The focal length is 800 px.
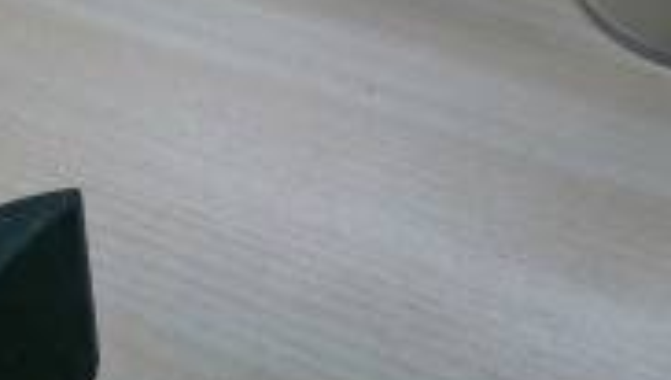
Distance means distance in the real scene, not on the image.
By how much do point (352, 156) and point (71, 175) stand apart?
0.050 metres

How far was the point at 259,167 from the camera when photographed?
0.466 ft

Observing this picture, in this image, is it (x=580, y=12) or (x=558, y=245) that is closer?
(x=558, y=245)

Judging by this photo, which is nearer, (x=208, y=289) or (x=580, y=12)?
(x=208, y=289)

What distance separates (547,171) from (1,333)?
0.309ft

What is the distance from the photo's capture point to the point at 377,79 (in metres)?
0.152

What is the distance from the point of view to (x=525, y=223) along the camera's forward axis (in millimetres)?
130

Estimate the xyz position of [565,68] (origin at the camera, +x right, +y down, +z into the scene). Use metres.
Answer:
(0.044, -0.023, 0.148)

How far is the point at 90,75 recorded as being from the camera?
0.526 feet

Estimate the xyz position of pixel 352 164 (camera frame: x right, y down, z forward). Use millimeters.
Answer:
(3, -5, 141)

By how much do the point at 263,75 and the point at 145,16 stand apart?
3.2 centimetres

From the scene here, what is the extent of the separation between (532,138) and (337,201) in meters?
0.036

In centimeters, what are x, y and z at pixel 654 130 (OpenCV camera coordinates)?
(5.6, -1.0, 13.7)

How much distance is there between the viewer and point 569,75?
14.7 centimetres

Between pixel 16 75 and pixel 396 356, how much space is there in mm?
96

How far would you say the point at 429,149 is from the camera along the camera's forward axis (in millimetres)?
140

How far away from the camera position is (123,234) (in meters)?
0.137

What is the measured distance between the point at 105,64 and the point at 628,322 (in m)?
0.109

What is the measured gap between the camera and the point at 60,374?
0.249ft

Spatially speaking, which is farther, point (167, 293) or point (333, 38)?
point (333, 38)

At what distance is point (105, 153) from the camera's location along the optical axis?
148 mm
